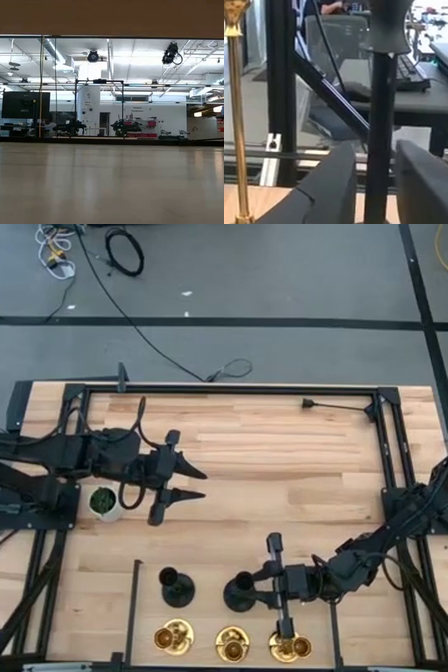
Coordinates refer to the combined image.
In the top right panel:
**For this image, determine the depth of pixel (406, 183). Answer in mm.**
roughly 94 millimeters

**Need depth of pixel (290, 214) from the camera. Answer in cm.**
roughly 6.5 centimeters

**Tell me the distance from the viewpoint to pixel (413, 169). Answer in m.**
roughly 0.089 meters

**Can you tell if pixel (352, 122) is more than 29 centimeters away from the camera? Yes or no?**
yes

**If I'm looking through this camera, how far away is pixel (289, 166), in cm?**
roughly 59.4 centimeters

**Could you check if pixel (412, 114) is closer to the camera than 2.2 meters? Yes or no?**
yes

